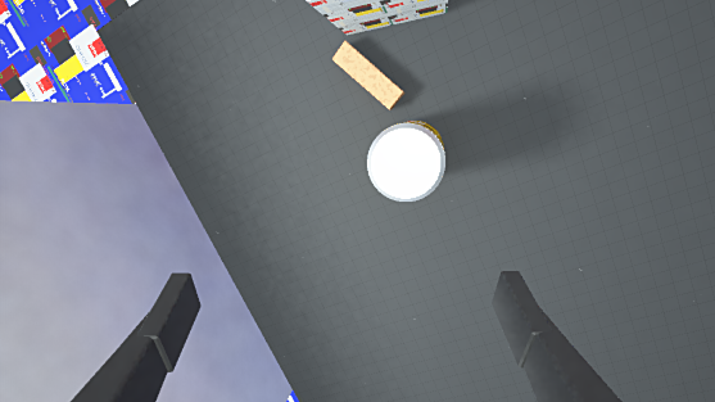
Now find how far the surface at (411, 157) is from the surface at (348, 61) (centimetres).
around 15.2 cm

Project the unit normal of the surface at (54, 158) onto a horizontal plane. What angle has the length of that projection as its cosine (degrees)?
around 0°

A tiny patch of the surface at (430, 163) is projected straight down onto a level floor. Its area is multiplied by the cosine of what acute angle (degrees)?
around 0°

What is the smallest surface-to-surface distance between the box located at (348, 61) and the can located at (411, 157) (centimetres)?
around 1.9 cm

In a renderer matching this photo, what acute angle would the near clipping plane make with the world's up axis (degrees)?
around 73°

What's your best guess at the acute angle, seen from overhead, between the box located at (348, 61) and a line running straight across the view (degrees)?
around 39°

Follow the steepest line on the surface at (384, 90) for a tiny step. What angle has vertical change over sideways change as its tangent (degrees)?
around 0°

